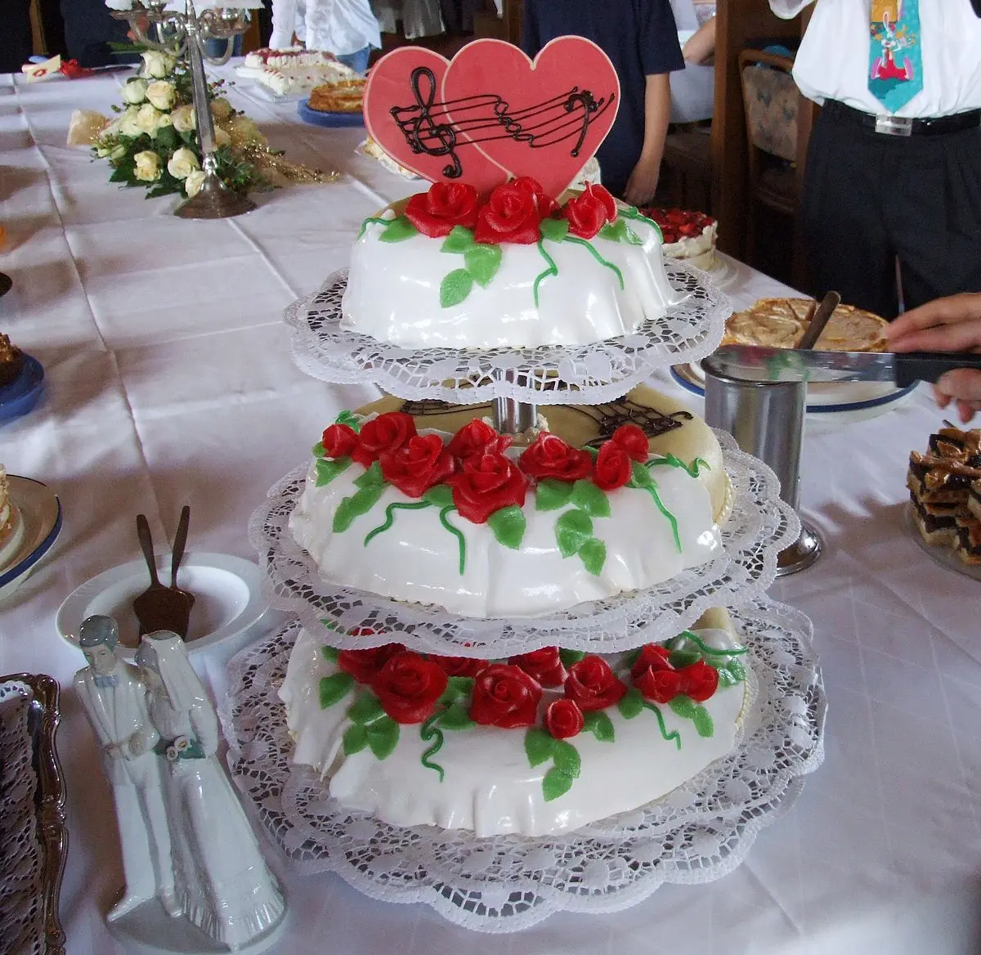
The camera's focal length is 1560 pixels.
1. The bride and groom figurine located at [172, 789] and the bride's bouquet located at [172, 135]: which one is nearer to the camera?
bride and groom figurine
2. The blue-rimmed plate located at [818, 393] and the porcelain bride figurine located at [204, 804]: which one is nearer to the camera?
porcelain bride figurine
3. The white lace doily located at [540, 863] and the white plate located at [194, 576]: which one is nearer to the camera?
white lace doily
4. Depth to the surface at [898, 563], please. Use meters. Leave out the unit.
1.410
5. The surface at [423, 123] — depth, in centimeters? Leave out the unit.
109.2
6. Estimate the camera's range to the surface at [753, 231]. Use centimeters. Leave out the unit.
313.0
